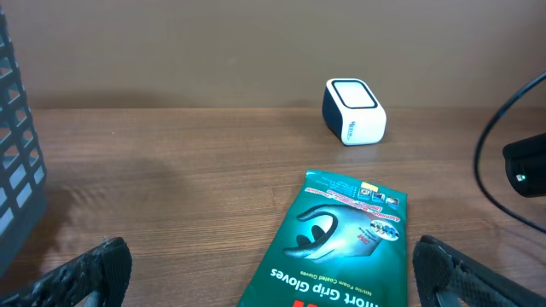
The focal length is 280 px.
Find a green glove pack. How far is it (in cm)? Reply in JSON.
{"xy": [334, 263], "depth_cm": 25.9}
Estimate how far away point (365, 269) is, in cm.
25.2
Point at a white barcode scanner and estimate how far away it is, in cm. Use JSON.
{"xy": [353, 112], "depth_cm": 47.9}
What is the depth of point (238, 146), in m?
0.471
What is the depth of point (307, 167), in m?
0.431
